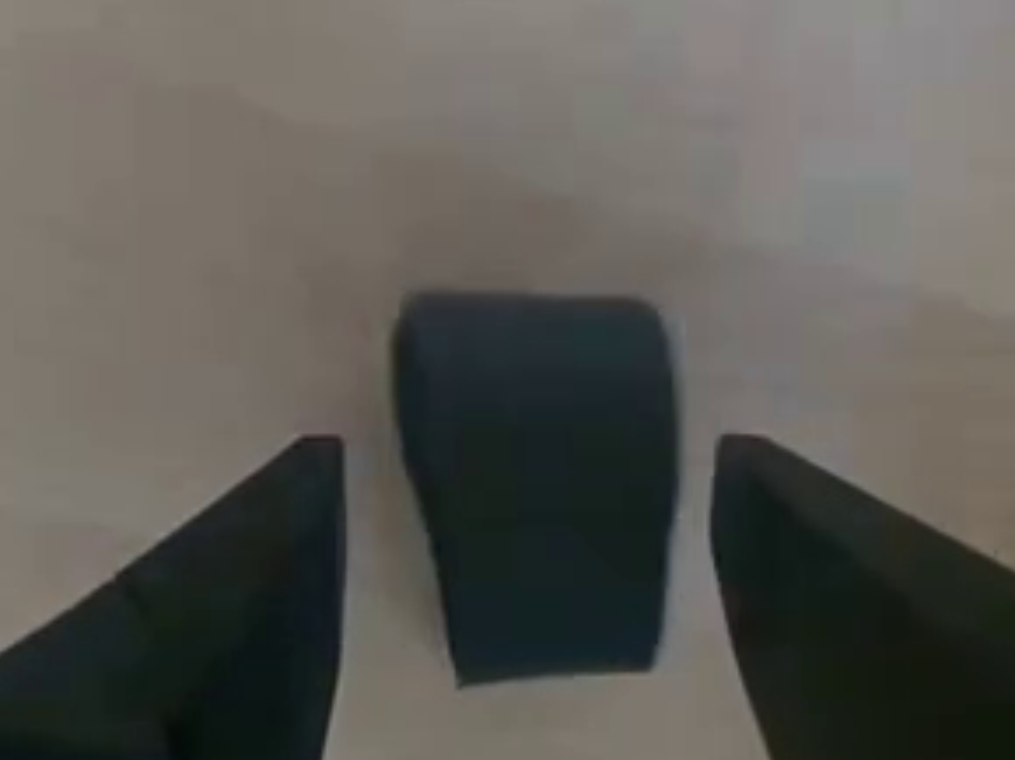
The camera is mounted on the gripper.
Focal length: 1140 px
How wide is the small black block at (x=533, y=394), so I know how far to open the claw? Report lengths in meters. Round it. Around 0.03 meters
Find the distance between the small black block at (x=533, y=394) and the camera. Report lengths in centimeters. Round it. Around 12 centimeters
